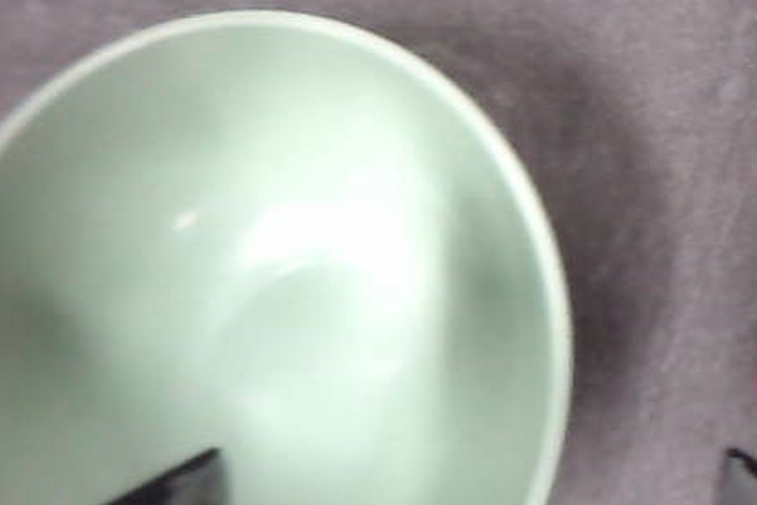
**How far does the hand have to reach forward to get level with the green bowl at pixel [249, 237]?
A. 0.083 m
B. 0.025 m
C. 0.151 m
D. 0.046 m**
A. 0.083 m

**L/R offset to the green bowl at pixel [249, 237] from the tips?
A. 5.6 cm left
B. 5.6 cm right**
A. 5.6 cm left

